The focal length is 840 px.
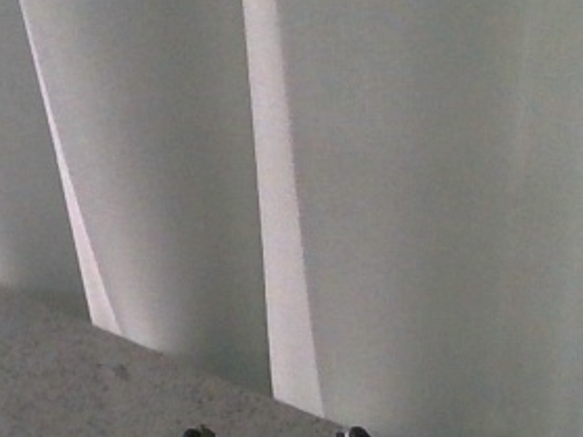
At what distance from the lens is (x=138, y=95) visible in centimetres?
42.5

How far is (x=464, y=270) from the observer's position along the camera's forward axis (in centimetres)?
40.0

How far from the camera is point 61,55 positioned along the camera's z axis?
0.41 meters

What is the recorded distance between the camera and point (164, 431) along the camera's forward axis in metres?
0.43

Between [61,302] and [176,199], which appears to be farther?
[61,302]

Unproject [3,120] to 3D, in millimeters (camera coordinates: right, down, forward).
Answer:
(-178, -61, 501)

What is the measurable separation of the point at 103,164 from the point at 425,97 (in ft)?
0.60

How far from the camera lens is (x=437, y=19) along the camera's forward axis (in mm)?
336

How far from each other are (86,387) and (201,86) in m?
0.19

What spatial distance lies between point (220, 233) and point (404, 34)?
0.17 m

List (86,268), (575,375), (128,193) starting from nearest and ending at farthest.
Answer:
(575,375) → (128,193) → (86,268)

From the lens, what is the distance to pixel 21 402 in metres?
0.46

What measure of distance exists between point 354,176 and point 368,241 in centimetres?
3.5

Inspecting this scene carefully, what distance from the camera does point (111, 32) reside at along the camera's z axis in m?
0.41

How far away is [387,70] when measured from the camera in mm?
343

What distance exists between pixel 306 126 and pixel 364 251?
0.07 m

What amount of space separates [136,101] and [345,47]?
13.6cm

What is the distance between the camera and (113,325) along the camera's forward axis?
0.52 meters

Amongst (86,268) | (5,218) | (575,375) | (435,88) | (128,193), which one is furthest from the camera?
(5,218)

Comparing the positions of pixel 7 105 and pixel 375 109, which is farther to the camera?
pixel 7 105

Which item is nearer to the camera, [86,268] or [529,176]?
[529,176]

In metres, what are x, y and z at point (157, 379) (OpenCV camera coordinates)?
(-0.078, 0.093, 0.471)

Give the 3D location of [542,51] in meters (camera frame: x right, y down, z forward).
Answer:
(0.097, -0.065, 0.347)
